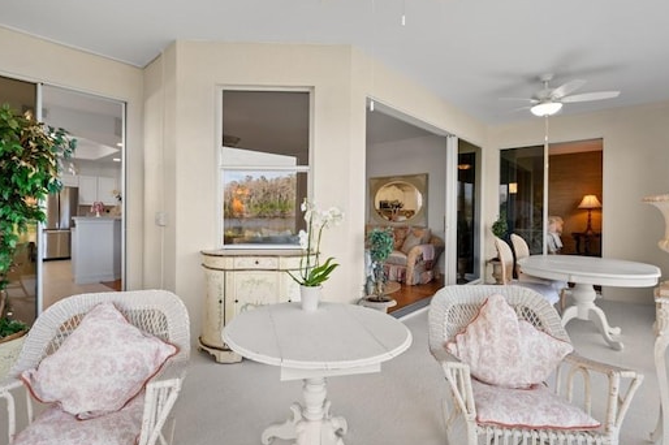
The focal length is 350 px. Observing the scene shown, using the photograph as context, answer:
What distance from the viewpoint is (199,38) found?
2.98 metres

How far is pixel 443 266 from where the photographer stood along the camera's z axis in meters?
5.89

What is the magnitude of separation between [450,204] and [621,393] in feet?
9.91

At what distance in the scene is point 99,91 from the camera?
10.7 ft

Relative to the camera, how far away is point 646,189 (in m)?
4.85

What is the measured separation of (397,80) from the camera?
3.78 meters

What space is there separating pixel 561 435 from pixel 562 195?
18.6ft

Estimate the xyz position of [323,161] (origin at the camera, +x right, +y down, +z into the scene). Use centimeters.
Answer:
(-11, -55, 320)

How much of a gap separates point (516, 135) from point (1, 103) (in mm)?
6417

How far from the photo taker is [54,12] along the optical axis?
8.37 ft

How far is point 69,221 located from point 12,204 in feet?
2.82

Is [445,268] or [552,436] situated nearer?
[552,436]

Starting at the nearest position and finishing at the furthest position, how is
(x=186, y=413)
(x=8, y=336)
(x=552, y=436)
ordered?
1. (x=552, y=436)
2. (x=186, y=413)
3. (x=8, y=336)

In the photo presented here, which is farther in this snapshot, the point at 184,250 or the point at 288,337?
the point at 184,250

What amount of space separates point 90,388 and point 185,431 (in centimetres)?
73

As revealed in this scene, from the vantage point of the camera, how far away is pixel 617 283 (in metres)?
2.81

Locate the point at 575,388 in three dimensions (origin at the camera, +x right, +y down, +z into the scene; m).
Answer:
(1.71, 1.18, 2.59)

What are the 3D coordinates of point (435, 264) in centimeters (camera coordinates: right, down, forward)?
(168, 70, 598)

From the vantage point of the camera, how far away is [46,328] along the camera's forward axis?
1.49 metres

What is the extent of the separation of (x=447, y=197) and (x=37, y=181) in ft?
15.3

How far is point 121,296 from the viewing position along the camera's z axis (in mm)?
1646

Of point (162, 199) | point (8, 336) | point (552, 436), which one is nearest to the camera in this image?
point (552, 436)

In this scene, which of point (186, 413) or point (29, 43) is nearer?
point (186, 413)
